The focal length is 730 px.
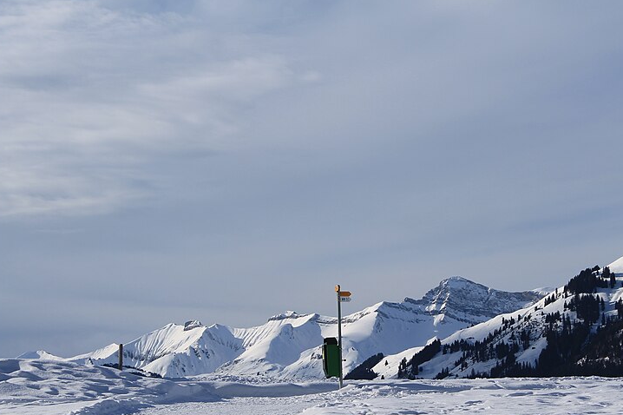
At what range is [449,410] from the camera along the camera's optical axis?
79.3ft

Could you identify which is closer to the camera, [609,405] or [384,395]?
[609,405]

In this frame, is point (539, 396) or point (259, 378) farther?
point (259, 378)

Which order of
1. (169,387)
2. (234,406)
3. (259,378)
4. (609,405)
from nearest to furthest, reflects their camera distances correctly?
(609,405) < (234,406) < (169,387) < (259,378)

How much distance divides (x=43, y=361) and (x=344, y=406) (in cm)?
3001

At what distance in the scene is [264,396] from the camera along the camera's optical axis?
38.2 meters

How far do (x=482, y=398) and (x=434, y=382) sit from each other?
36.7ft

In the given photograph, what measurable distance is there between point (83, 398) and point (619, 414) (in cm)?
2290

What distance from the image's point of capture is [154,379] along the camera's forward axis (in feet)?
135

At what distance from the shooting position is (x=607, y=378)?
40.3 meters

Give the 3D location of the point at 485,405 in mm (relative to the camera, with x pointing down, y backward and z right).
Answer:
(6947, -25446, 6093)

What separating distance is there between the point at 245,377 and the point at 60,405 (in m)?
21.5

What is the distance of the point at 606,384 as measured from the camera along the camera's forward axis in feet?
117

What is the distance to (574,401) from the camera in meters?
26.4

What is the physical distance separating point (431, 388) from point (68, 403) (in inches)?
670

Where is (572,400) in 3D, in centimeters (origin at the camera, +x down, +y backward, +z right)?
(716, -2688, 966)

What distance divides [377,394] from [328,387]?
23.9ft

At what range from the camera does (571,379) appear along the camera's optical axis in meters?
39.3

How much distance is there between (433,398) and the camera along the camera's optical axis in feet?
96.5

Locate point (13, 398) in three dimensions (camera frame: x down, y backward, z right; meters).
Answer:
(8.61, -32.97, -13.40)

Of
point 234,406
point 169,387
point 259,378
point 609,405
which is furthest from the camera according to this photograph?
point 259,378

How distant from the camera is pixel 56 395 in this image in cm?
3517

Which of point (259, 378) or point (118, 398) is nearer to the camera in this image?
point (118, 398)
